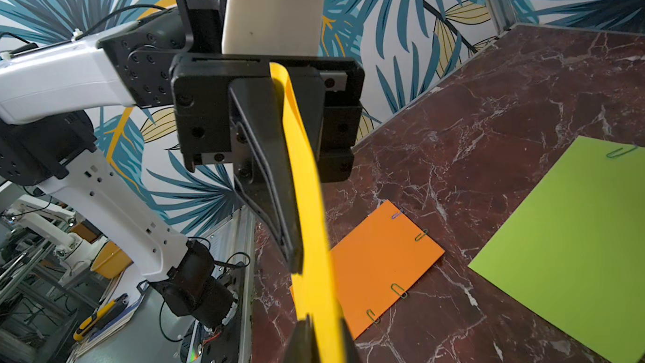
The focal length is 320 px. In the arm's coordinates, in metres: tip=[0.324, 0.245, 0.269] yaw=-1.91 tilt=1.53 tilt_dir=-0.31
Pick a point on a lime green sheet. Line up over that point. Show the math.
Lime green sheet: pixel (592, 245)
Spot straight below the gripper: (319, 334)
Error right in the picture: about 0.156 m
Error up in the picture: about 0.168 m
Picture right, in the arm's axes = (cos(yaw), sin(yaw)) = (cos(-1.91), sin(-1.91)) = (-0.333, -0.943)
Picture up, in the arm's axes = (-sin(yaw), cos(yaw)) = (0.943, -0.333)
Move = error right * picture right + error up * picture up = 0.156 * (-0.333, -0.943) + 0.168 * (0.943, -0.333) = (0.106, -0.203) m
New position = tip + move = (0.324, 0.245) + (0.106, -0.203) = (0.430, 0.042) m
Distance to move = sqrt(0.106^2 + (-0.203)^2) = 0.229 m
Lined up to begin with (within 0.02 m)? 0.229 >= 0.02, so no
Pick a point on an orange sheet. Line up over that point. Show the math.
Orange sheet: pixel (379, 256)
Spot straight below the gripper: (319, 334)
Error right in the picture: about -0.056 m, after correcting for the viewing angle (in raw pixels, the point is right of the landing spot)
Error up in the picture: about 0.264 m
Picture right, in the arm's axes = (cos(yaw), sin(yaw)) = (cos(-1.91), sin(-1.91)) = (-0.333, -0.943)
Picture up, in the arm's axes = (-sin(yaw), cos(yaw)) = (0.943, -0.333)
Move = error right * picture right + error up * picture up = -0.056 * (-0.333, -0.943) + 0.264 * (0.943, -0.333) = (0.268, -0.035) m
New position = tip + move = (0.324, 0.245) + (0.268, -0.035) = (0.592, 0.210) m
Distance to move = sqrt(0.268^2 + (-0.035)^2) = 0.270 m
Lined up to begin with (within 0.02 m)? 0.270 >= 0.02, so no
